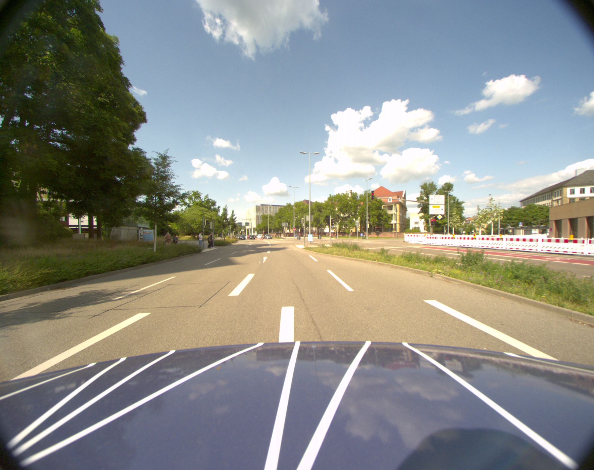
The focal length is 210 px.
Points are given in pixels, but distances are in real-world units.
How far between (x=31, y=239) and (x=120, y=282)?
16.5m

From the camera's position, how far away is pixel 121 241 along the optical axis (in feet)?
79.7

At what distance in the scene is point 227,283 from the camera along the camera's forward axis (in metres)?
7.22

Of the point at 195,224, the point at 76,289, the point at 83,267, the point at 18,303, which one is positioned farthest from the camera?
the point at 195,224

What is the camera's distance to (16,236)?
18.8m

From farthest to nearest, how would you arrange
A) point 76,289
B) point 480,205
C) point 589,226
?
1. point 480,205
2. point 589,226
3. point 76,289

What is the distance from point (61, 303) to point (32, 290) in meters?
1.94

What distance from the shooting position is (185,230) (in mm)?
55993

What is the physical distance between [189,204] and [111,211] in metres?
50.0

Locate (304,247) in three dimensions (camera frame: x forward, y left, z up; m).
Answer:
(23.18, -0.76, -1.11)

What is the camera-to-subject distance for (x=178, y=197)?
13787 mm

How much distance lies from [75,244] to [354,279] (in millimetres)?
26080

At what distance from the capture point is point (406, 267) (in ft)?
27.6

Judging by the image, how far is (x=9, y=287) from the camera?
5784mm

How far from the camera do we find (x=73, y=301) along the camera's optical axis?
568 centimetres

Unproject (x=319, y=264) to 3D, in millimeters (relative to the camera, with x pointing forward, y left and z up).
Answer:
(11092, -1131, -1416)

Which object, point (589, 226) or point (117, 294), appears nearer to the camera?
point (117, 294)

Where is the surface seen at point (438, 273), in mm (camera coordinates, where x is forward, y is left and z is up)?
(6976, -4701, -1202)

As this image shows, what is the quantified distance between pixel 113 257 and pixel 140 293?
500cm

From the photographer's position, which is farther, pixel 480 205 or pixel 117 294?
pixel 480 205

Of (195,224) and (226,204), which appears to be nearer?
(226,204)

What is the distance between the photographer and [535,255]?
13505 mm

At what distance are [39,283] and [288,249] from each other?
16.3 meters
